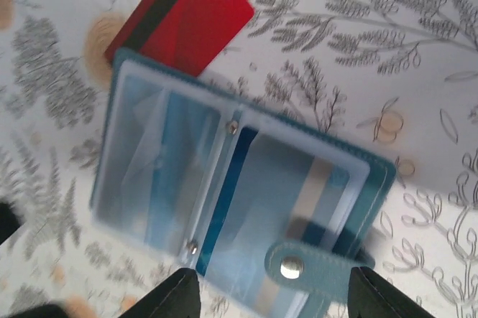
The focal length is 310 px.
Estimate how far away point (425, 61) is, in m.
0.120
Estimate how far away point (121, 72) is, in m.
0.157
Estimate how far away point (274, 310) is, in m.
0.151
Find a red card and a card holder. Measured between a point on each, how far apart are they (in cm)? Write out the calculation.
Red card: pixel (180, 31), depth ≈ 15.9 cm
Card holder: pixel (224, 182), depth ≈ 15.1 cm
Difference in the image plane ≈ 8.2 cm
Depth difference = 15.9 - 15.1 = 0.8 cm
Distance = √(difference in the image plane² + depth difference²) = √(8.2² + 0.8²) = 8.2 cm
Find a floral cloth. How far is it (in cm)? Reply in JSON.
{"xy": [432, 79], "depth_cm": 12.0}
